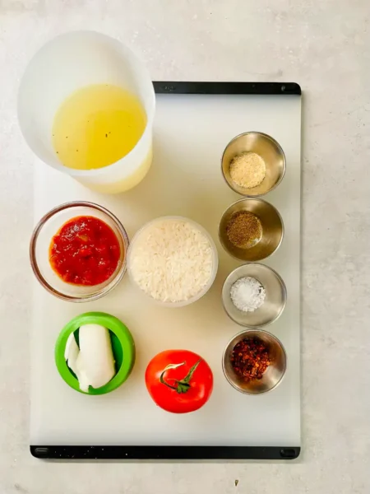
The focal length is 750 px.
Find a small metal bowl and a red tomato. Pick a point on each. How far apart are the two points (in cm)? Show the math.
Small metal bowl: at (269, 373), depth ≈ 74.2 cm
Red tomato: at (179, 380), depth ≈ 68.7 cm
Difference in the image plane ≈ 8.8 cm
Depth difference = 74.2 − 68.7 = 5.5 cm
Straight-line distance = √(difference in the image plane² + depth difference²) = √(8.8² + 5.5²) = 10.4 cm
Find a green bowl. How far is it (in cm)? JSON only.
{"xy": [117, 350], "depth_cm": 74.7}
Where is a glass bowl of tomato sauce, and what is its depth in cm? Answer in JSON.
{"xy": [79, 251], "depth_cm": 72.2}
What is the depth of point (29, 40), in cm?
78.2
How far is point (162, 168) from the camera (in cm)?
76.3
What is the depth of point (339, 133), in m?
0.78
